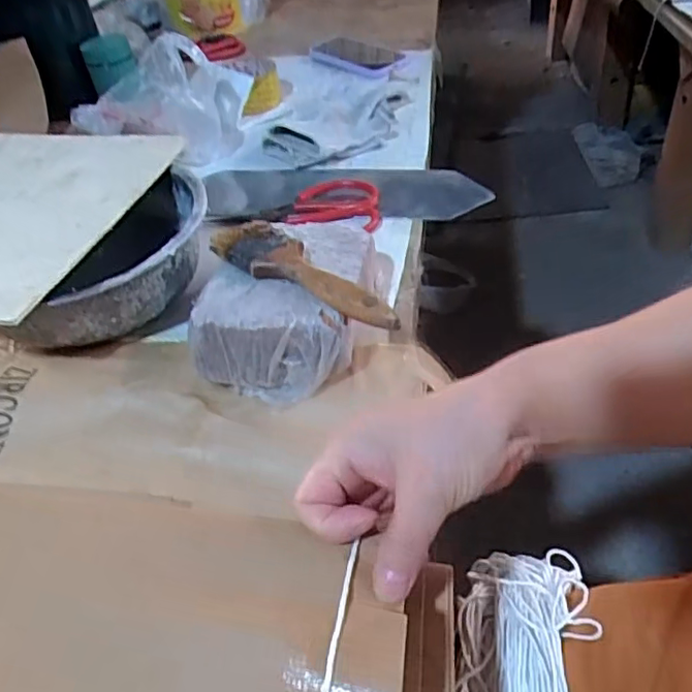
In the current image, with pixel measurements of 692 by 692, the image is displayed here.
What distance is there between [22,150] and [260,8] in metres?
0.78

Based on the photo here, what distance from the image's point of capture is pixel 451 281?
1.62 m

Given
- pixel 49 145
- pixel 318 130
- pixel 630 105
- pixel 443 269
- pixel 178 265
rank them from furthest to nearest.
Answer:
pixel 630 105
pixel 443 269
pixel 318 130
pixel 49 145
pixel 178 265

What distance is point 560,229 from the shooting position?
1769 millimetres

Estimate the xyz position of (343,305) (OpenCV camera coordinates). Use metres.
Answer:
(-0.002, -0.027, 0.408)

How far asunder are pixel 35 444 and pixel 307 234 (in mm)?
257

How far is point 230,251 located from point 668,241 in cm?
151.1

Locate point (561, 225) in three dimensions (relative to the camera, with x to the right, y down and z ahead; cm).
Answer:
(61.9, -34.6, 177.8)

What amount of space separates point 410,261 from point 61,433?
0.32m

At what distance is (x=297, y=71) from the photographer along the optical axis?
1.01 m

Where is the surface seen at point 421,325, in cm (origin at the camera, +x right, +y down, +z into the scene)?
(18.8, -5.0, 152.9)

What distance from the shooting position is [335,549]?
0.29 metres

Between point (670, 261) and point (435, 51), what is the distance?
948 mm

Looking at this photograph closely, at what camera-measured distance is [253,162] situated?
2.484ft

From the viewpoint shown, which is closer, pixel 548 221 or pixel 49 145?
pixel 49 145

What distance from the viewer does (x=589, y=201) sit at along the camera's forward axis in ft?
6.00

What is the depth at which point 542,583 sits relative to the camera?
1.413ft

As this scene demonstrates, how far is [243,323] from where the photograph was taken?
1.384ft

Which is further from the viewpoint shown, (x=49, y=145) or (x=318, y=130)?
(x=318, y=130)

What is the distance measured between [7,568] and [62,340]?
212mm

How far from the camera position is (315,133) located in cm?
71.9

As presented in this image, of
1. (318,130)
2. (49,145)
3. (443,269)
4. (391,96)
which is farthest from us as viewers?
(443,269)

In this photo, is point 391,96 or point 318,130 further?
point 391,96
